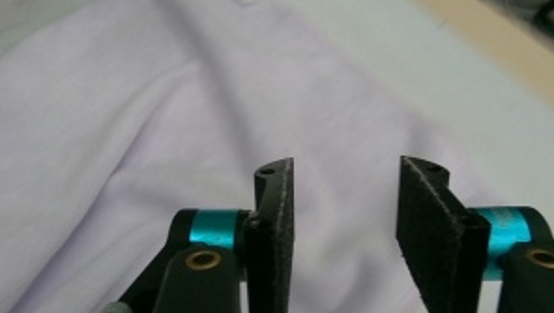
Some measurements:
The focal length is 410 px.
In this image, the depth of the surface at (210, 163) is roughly 0.252 metres.
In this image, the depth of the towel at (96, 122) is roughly 0.275 metres.
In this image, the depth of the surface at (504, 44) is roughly 0.310 metres.
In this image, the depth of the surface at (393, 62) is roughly 0.293 metres.
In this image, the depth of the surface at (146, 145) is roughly 0.262 metres.
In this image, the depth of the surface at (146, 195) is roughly 0.242 metres.
